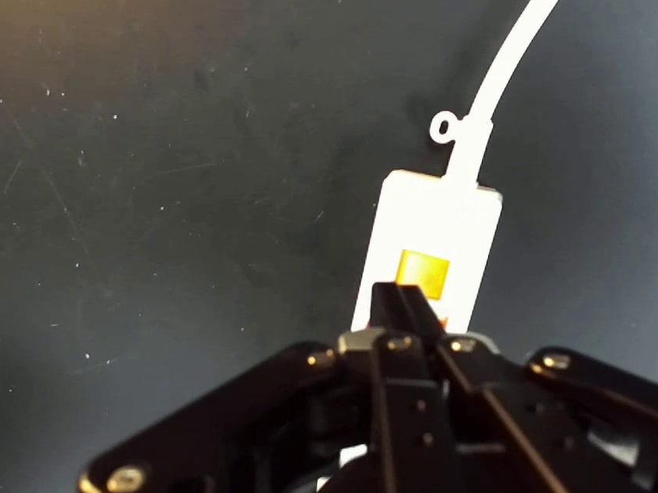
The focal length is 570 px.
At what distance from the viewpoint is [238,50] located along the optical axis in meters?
0.289

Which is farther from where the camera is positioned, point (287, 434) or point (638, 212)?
point (638, 212)

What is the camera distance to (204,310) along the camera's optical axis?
0.328 meters

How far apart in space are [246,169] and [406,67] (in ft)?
0.314

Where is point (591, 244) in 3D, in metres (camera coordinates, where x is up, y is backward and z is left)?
(0.001, -0.269, -0.120)

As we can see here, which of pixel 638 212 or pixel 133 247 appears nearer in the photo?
pixel 638 212

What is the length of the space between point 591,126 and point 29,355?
0.357m

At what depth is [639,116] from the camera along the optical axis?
0.830ft

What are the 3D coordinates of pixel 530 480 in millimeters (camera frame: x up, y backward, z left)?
(-35, -87, -30)

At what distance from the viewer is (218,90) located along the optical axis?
0.296 metres

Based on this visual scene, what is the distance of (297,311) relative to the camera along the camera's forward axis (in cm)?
31.3

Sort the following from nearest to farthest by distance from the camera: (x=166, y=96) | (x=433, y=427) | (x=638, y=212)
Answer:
(x=433, y=427), (x=638, y=212), (x=166, y=96)

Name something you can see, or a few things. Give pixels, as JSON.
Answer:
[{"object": "yellow square", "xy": [425, 271]}, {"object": "small white ring", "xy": [434, 127]}]

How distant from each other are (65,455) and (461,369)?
356 mm

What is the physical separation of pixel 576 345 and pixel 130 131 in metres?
0.258

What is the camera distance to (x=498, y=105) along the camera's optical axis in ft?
0.869

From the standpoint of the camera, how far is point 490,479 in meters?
0.090

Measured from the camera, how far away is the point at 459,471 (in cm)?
8.0
